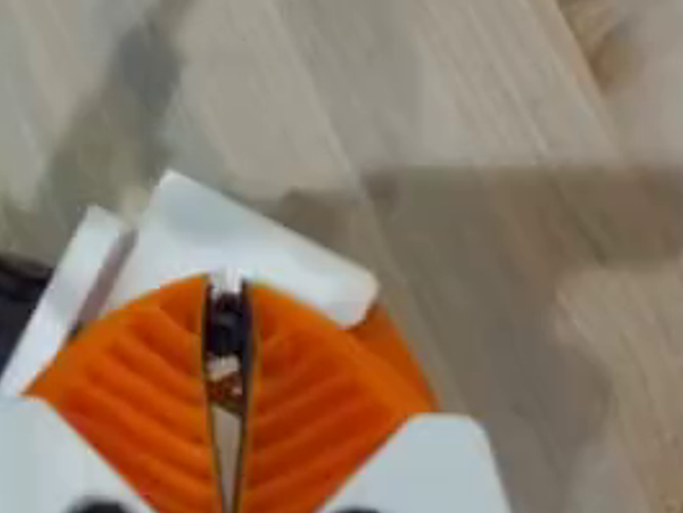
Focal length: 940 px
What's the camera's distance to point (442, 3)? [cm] 35.8 cm
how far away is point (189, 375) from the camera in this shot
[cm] 14.7 cm
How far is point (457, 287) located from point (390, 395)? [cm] 22.6 cm
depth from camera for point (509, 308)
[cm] 36.2 cm
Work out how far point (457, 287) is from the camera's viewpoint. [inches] 14.3 in
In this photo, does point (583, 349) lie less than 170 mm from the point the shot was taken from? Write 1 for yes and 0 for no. 0
